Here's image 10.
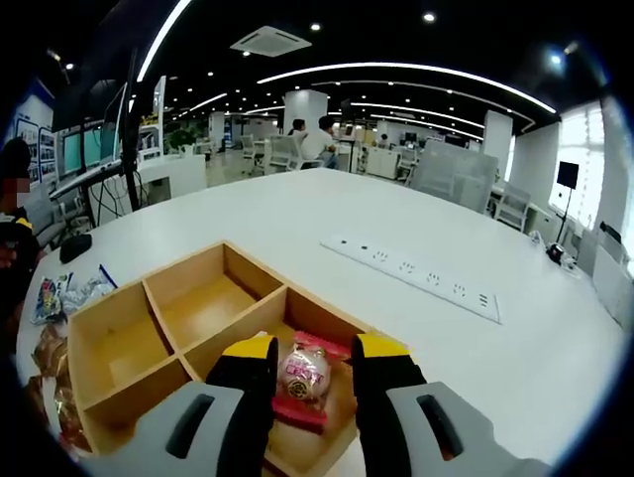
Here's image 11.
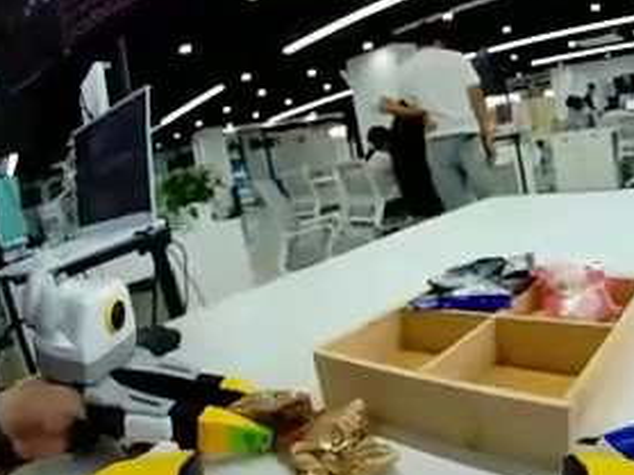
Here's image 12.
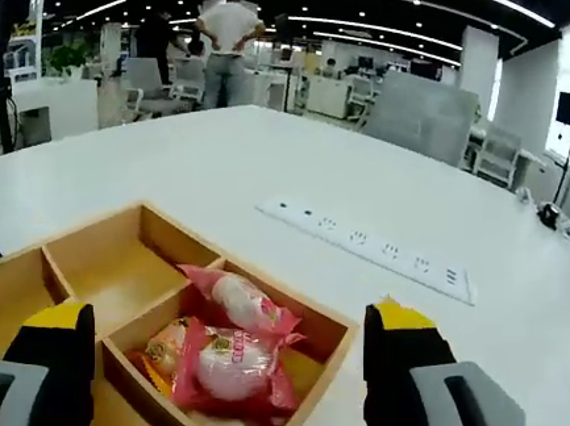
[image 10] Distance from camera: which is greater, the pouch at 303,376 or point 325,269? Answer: point 325,269
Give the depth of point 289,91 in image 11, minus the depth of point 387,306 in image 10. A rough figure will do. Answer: 526 centimetres
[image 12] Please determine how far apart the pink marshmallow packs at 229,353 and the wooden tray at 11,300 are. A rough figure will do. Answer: ~18 centimetres
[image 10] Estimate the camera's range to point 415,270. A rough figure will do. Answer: ~27 centimetres
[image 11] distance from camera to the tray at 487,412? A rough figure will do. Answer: ~24 centimetres
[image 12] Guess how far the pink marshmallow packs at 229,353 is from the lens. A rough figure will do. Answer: ~12 centimetres
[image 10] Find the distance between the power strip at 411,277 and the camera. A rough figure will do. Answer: ~26 centimetres
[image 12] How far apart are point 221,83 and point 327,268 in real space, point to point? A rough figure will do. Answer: ~285 centimetres
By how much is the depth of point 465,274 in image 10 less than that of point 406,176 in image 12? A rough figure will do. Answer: 29 centimetres
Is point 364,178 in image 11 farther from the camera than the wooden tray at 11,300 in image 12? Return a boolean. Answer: true
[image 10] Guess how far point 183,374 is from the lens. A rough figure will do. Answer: ~10 centimetres
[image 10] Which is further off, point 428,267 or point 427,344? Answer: point 428,267
